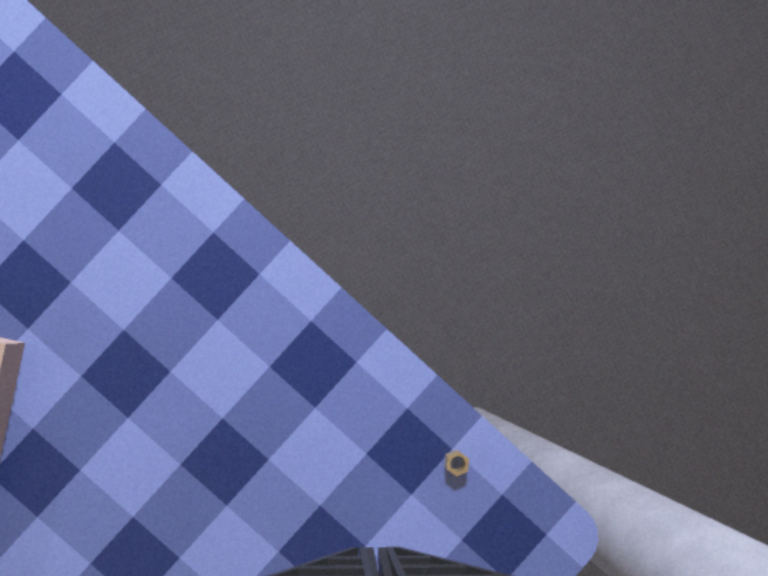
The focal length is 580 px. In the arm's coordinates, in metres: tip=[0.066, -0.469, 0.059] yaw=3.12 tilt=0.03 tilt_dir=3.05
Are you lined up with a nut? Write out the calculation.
Nut: at (462, 466)
Going straight down, the gripper lands at: (346, 453)
Offset right in the picture ≈ 0.052 m
Offset up in the picture ≈ -0.006 m
Picture right, in the arm's axes = (cos(yaw), sin(yaw)) = (cos(3.12), sin(3.12)) = (-1.000, 0.022)
Picture up, in the arm's axes = (-sin(yaw), cos(yaw)) = (-0.022, -1.000)
Move = offset right × picture right + offset up × picture up = 0.052 × (-1.000, 0.022) + (-0.006) × (-0.022, -1.000) = (-0.052, 0.007) m
New position = tip + move = (0.066, -0.469) + (-0.052, 0.007) = (0.014, -0.462) m
Distance to move = √((-0.052)² + 0.007²) = 0.052 m
Lined up (within 0.02 m)? 0.052 ≥ 0.02, so no
